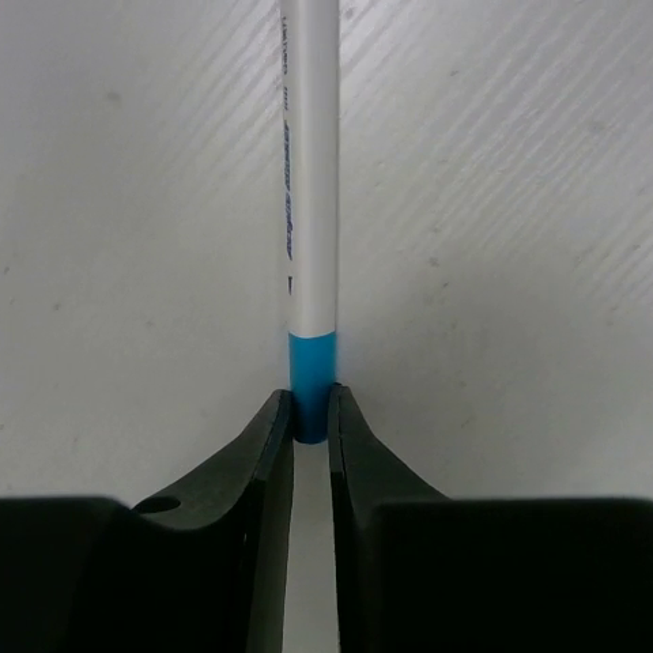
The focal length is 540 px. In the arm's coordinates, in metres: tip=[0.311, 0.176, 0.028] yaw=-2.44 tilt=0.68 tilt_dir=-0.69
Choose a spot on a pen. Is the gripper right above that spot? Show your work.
Pen: pixel (309, 177)
Spot straight below the gripper: (314, 399)
Gap right in the image ≈ 0.000 m
Gap up in the image ≈ 0.059 m
Image right, in the arm's axes = (cos(yaw), sin(yaw)) = (cos(-2.44), sin(-2.44)) = (-0.764, -0.645)
Image up, in the arm's axes = (-sin(yaw), cos(yaw)) = (0.645, -0.764)
Move = gap right × image right + gap up × image up = 0.000 × (-0.764, -0.645) + 0.059 × (0.645, -0.764) = (0.038, -0.045) m
Goal = tip + move = (0.311, 0.176) + (0.038, -0.045) = (0.349, 0.131) m
Length of the move = √(0.038² + (-0.045)²) = 0.059 m
Lined up (within 0.02 m)? 0.059 ≥ 0.02, so no
